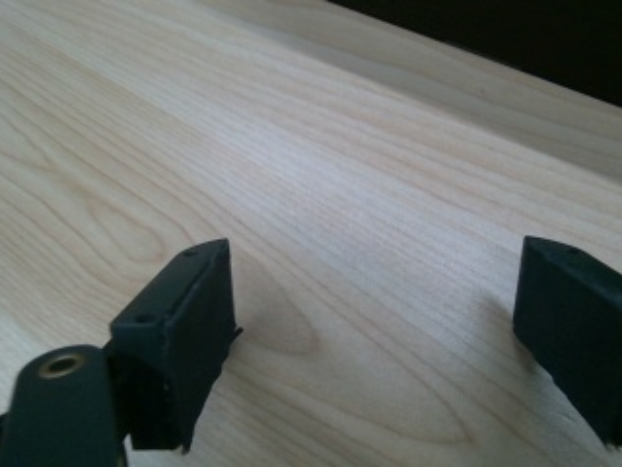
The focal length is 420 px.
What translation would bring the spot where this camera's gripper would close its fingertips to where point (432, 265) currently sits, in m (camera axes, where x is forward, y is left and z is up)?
(0.001, -0.017, 0.000)

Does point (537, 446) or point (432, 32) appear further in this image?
point (432, 32)

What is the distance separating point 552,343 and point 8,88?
192 millimetres

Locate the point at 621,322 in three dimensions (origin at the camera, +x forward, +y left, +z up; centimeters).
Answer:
(6.0, -4.7, -1.3)

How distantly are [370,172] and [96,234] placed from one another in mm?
83

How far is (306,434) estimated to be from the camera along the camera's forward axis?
95 millimetres

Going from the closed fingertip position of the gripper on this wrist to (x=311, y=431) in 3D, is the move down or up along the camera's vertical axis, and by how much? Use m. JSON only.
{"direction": "down", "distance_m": 0.036}

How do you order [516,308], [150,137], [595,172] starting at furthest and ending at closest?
1. [150,137]
2. [595,172]
3. [516,308]

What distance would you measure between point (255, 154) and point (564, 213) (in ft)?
0.310

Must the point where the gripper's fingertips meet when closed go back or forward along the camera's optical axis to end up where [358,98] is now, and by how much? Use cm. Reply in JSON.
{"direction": "forward", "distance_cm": 3.4}

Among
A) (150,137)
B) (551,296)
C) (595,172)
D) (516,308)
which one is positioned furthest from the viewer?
(150,137)

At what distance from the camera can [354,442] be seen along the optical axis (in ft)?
0.307

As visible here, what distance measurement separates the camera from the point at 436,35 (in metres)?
0.155

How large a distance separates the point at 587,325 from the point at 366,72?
0.114 meters

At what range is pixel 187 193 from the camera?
0.428 feet

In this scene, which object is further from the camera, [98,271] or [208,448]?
[98,271]

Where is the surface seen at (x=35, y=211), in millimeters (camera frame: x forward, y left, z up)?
(132, 83, 7)

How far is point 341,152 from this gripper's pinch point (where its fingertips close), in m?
0.041

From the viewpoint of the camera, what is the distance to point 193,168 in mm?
135

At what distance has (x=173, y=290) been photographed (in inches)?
2.86

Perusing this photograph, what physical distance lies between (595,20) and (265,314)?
0.422 ft

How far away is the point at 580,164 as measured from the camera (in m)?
0.124

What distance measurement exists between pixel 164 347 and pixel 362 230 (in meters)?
0.069

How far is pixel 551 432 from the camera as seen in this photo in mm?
91

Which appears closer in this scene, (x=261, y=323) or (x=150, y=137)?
(x=261, y=323)

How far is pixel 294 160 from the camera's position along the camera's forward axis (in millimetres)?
134

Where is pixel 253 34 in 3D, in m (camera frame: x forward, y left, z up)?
(0.166, 0.022, 0.078)
